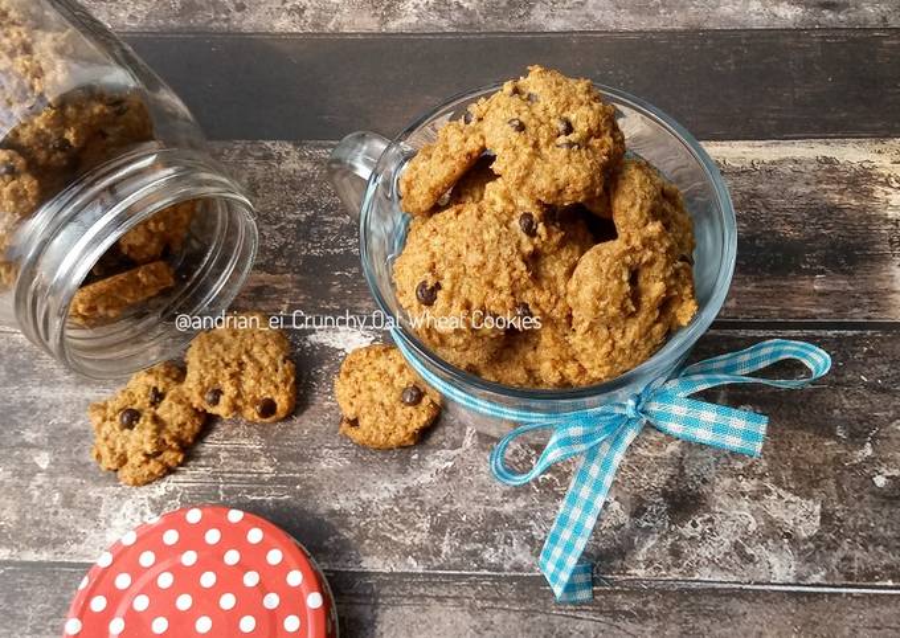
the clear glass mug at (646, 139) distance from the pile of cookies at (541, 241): 6 centimetres
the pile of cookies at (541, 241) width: 8 centimetres
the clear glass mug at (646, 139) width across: 10 centimetres
